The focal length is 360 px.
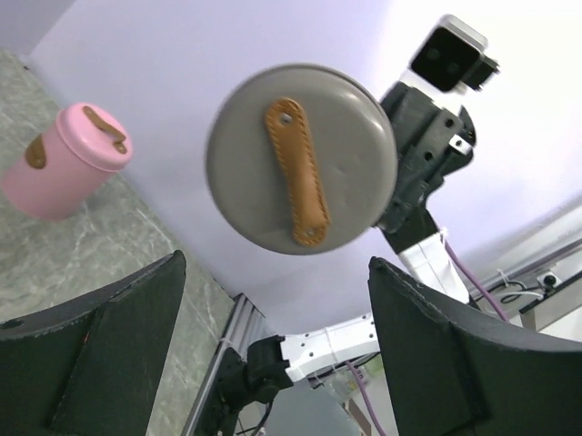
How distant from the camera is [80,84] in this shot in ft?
2.50

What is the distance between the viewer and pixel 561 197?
77.2 cm

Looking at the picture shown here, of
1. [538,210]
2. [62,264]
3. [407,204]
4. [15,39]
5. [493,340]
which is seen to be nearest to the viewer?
[493,340]

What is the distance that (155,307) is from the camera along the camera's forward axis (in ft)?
0.39

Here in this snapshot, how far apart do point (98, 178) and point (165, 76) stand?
329 millimetres

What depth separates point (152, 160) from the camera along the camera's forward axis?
0.81 meters

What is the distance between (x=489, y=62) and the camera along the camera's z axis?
0.855 ft

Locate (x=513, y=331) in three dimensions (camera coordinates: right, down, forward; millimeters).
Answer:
(48, 24, 75)

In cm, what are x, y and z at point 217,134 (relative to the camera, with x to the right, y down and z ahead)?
(-3.9, -4.6, 19.2)

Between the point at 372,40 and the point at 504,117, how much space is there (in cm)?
31.4

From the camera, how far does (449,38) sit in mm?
259

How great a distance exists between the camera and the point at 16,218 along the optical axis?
0.50 m

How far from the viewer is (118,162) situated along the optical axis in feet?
1.68

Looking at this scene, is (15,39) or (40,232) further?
(15,39)

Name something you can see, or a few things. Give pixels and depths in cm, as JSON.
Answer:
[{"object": "pink lidded container", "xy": [68, 158], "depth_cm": 47.9}, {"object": "brown leather strap", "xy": [296, 171], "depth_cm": 18.9}]

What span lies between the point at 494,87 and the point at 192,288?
29.17 inches

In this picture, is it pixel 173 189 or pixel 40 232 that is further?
pixel 173 189

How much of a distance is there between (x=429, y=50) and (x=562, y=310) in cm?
58.1
